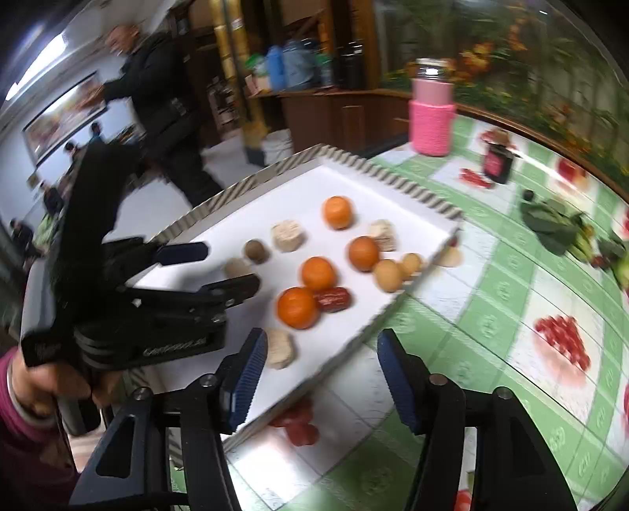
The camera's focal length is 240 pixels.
Input: Do you know how wide the orange at (298,309) is? Round it.
Output: about 3 centimetres
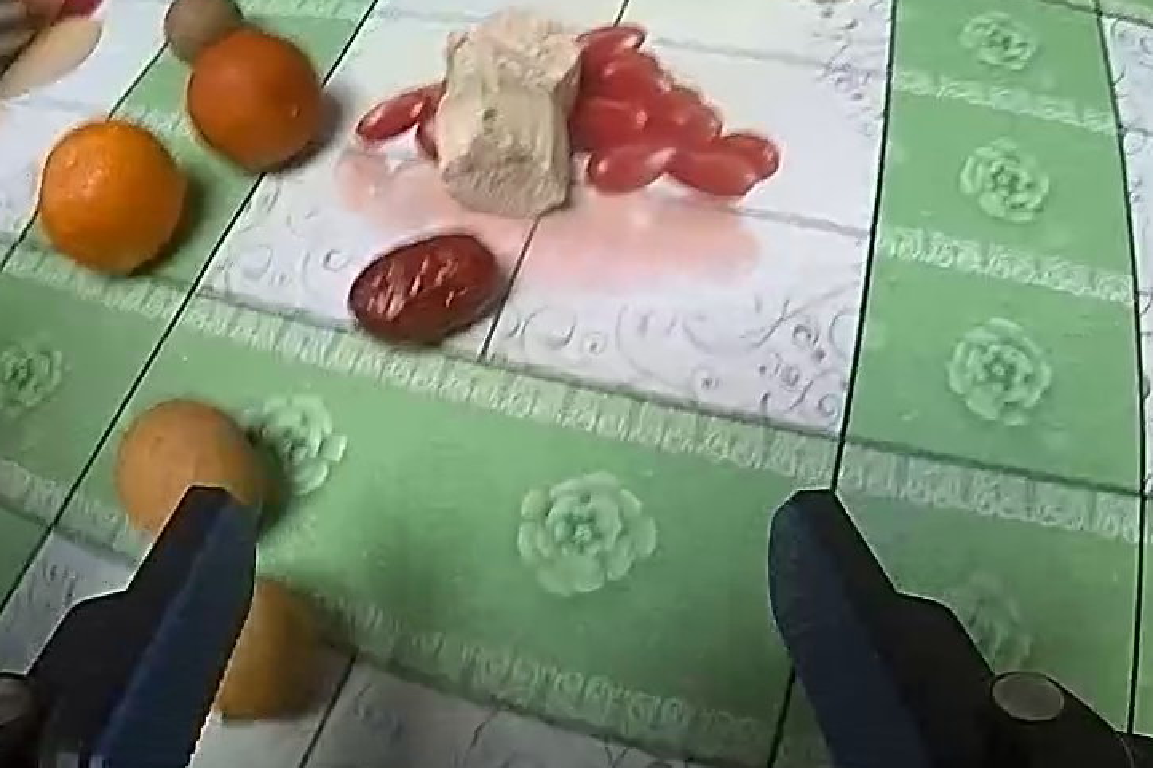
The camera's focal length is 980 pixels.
Input: Do you know how wide the red date at (435,285) is? Round it.
Output: about 2 centimetres
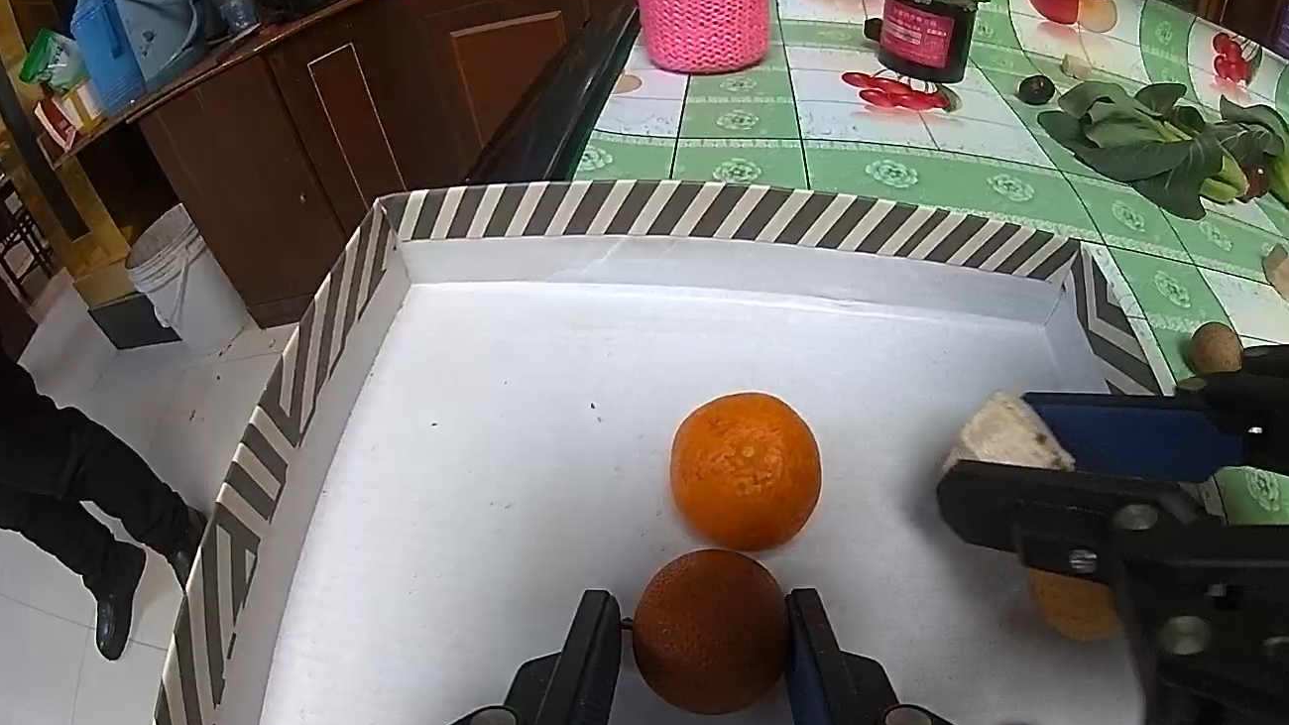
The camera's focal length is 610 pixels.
Input: Do you know how wide the dark orange round fruit at (708,620) is? Round it.
Output: about 3 centimetres
